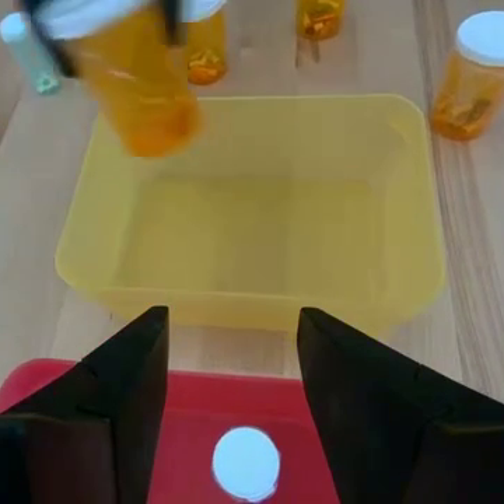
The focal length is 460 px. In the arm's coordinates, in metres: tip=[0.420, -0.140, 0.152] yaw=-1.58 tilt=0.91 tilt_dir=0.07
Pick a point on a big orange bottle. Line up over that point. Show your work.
Big orange bottle: pixel (111, 32)
Going straight down, the gripper lands at: (240, 420)
Offset right in the picture ≈ -0.038 m
Offset up in the picture ≈ 0.113 m
Picture right, in the arm's axes = (cos(yaw), sin(yaw)) = (cos(-1.58), sin(-1.58)) = (-0.009, -1.000)
Picture up, in the arm's axes = (-sin(yaw), cos(yaw)) = (1.000, -0.009)
Move = offset right · picture right + offset up · picture up = -0.038 · (-0.009, -1.000) + 0.113 · (1.000, -0.009) = (0.113, 0.037) m
New position = tip + move = (0.420, -0.140) + (0.113, 0.037) = (0.533, -0.103) m
Length of the move = √(0.113² + 0.037²) = 0.119 m
Lined up before the move (within 0.02 m)? 0.119 ≥ 0.02, so no
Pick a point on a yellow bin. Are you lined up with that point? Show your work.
Yellow bin: pixel (258, 226)
Going straight down, the gripper lands at: (240, 420)
Offset right in the picture ≈ 0.018 m
Offset up in the picture ≈ 0.135 m
Picture right, in the arm's axes = (cos(yaw), sin(yaw)) = (cos(-1.58), sin(-1.58)) = (-0.009, -1.000)
Picture up, in the arm's axes = (-sin(yaw), cos(yaw)) = (1.000, -0.009)
Move = offset right · picture right + offset up · picture up = 0.018 · (-0.009, -1.000) + 0.135 · (1.000, -0.009) = (0.135, -0.019) m
New position = tip + move = (0.420, -0.140) + (0.135, -0.019) = (0.555, -0.159) m
Length of the move = √(0.135² + (-0.019)²) = 0.136 m
Lined up (within 0.02 m)? 0.136 ≥ 0.02, so no
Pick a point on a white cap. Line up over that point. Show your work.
White cap: pixel (500, 41)
Going straight down, the gripper lands at: (240, 420)
Offset right in the picture ≈ 0.159 m
Offset up in the picture ≈ 0.197 m
Picture right, in the arm's axes = (cos(yaw), sin(yaw)) = (cos(-1.58), sin(-1.58)) = (-0.009, -1.000)
Picture up, in the arm's axes = (-sin(yaw), cos(yaw)) = (1.000, -0.009)
Move = offset right · picture right + offset up · picture up = 0.159 · (-0.009, -1.000) + 0.197 · (1.000, -0.009) = (0.196, -0.161) m
New position = tip + move = (0.420, -0.140) + (0.196, -0.161) = (0.616, -0.301) m
Length of the move = √(0.196² + (-0.161)²) = 0.254 m
Lined up before the move (within 0.02 m)? 0.254 ≥ 0.02, so no
